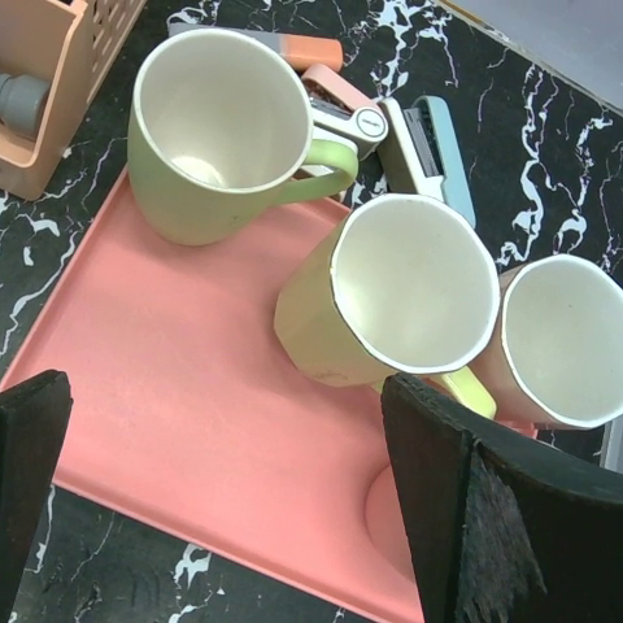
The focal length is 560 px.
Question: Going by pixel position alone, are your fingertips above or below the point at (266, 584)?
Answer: The fingertips appear above the point at (266, 584) in the photo.

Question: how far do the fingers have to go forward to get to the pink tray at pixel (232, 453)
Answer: 6.3 centimeters ahead.

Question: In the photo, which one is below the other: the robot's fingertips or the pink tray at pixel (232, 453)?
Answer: The pink tray at pixel (232, 453) appears below the robot's fingertips in the photo.

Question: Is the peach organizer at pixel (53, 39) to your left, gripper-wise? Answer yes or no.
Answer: Yes.

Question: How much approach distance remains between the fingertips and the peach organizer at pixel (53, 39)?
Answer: 20.2 centimeters along the approach axis.

